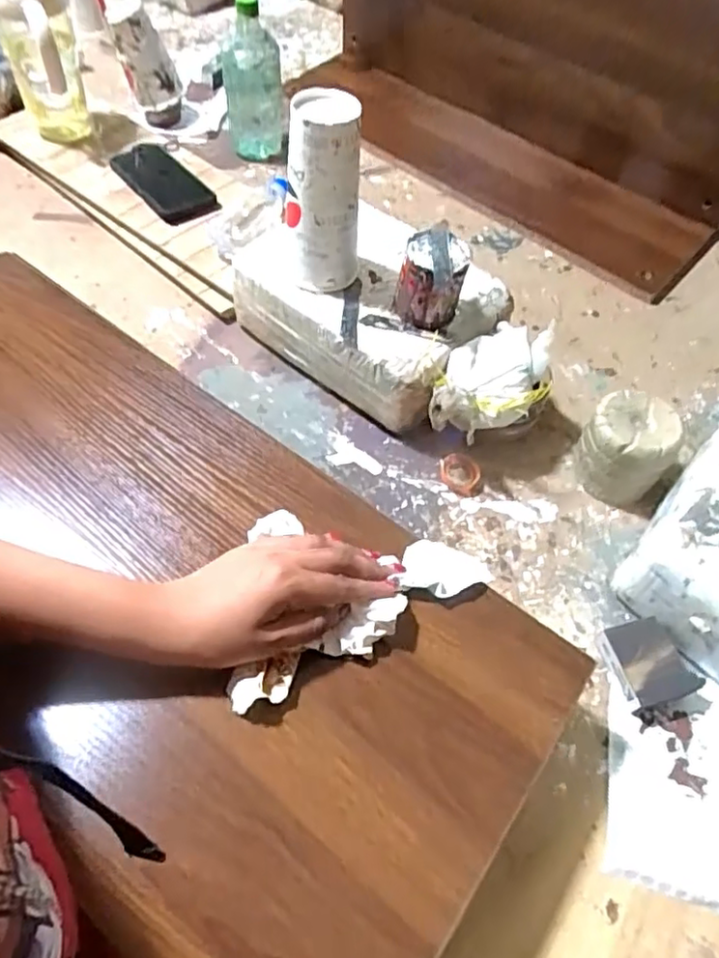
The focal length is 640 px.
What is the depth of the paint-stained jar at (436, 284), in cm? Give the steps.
Opposite edges: (445, 224), (418, 329)
True size ~ 10.8 cm
Apparent size = sqrt((445 - 418)**2 + (329 - 224)**2) = 108 px
Distance from the camera = focal length * true size / apparent size = 640 * 10.8 / 108 = 64.0 cm
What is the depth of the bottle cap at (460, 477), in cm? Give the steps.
Opposite edges: (460, 453), (460, 496)
True size ~ 4.5 cm
Apparent size = 496 - 453 = 43 px
Distance from the camera = focal length * true size / apparent size = 640 * 4.5 / 43 = 67.0 cm
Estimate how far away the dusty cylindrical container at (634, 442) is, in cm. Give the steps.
Opposite edges: (658, 398), (596, 499)
True size ~ 12.2 cm
Apparent size = sqrt((658 - 596)**2 + (499 - 398)**2) = 119 px
Distance from the camera = focal length * true size / apparent size = 640 * 12.2 / 119 = 65.6 cm
